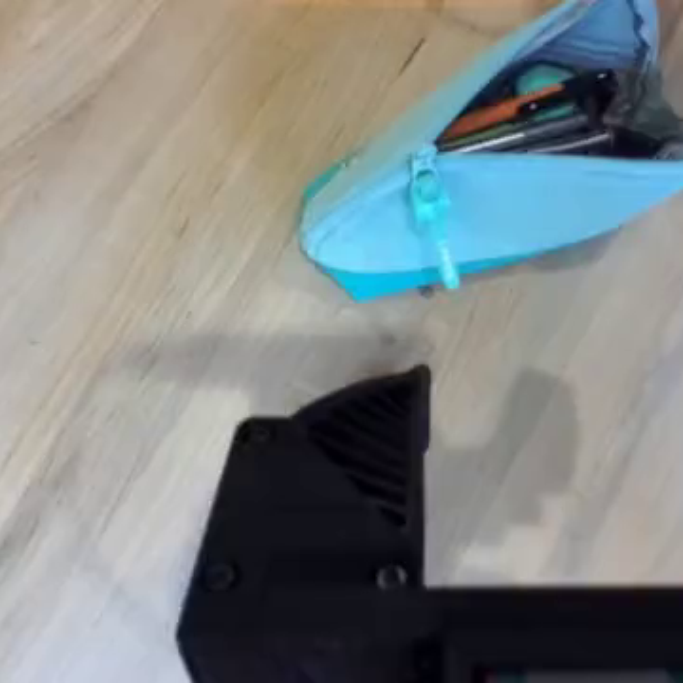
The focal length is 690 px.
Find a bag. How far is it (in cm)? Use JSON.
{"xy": [422, 217], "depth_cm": 34.6}
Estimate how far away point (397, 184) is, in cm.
33.3
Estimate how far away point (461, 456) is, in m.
0.413
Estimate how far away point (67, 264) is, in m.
0.384
